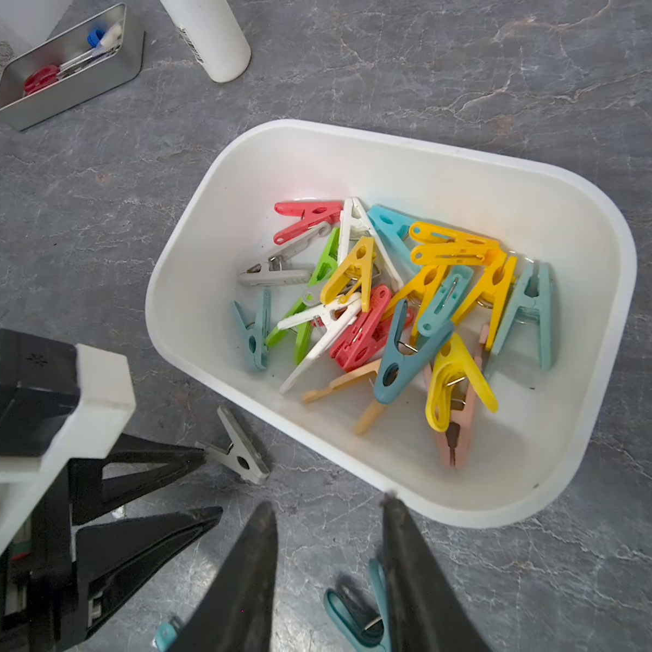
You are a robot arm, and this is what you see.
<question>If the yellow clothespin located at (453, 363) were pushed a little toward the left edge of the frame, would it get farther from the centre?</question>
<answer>no</answer>
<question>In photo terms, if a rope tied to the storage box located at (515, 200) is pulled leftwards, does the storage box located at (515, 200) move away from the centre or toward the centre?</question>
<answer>toward the centre</answer>
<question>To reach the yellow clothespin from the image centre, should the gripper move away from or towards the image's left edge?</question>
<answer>away from</answer>
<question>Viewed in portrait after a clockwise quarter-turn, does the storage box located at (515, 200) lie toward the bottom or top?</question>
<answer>bottom</answer>
